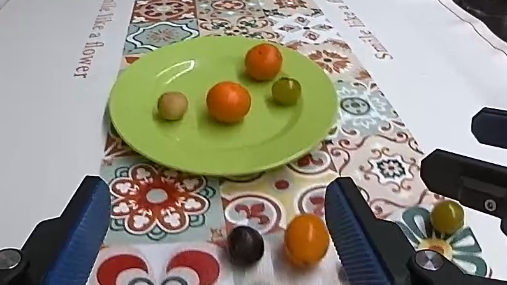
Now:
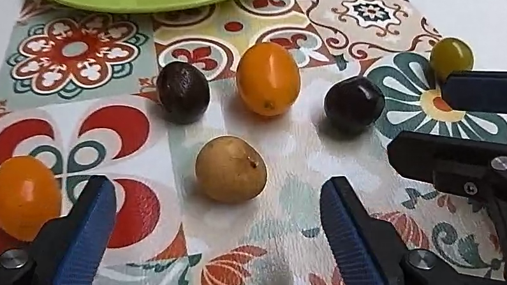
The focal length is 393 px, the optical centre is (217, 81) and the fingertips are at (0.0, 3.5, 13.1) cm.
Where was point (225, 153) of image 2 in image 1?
out of view
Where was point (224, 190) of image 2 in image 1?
out of view
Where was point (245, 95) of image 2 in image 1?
[289, 251]
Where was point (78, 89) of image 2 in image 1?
[163, 233]
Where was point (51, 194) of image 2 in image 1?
out of view
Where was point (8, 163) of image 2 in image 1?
out of view
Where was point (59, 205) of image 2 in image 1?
out of view
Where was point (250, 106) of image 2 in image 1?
[292, 259]
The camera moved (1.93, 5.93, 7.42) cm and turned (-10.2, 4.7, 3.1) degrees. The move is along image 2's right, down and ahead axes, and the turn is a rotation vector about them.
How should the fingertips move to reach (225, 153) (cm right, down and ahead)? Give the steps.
In image 1: out of view, so can't triangulate
Estimated depth ≈ 14.6 cm
Right of the camera = (x - centre x) * depth / focal length = (225 - 217) * 14.6 / 393 = 0.3 cm
Down from the camera = (y - centre y) * depth / focal length = (153 - 81) * 14.6 / 393 = 2.7 cm
Offset = (right, down, depth) - fingertips = (0.3, 2.7, 14.6) - (0.0, 3.5, 13.1) = (0.3, -0.8, 1.5) cm
Between the fingers? no
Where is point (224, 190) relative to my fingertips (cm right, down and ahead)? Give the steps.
In image 1: out of view, so can't triangulate
Estimated depth ≈ 14.4 cm
Right of the camera = (x - centre x) * depth / focal length = (224 - 217) * 14.4 / 393 = 0.3 cm
Down from the camera = (y - centre y) * depth / focal length = (190 - 81) * 14.4 / 393 = 4.0 cm
Offset = (right, down, depth) - fingertips = (0.3, 4.0, 14.4) - (0.0, 3.5, 13.1) = (0.3, 0.5, 1.3) cm
Between the fingers? maybe
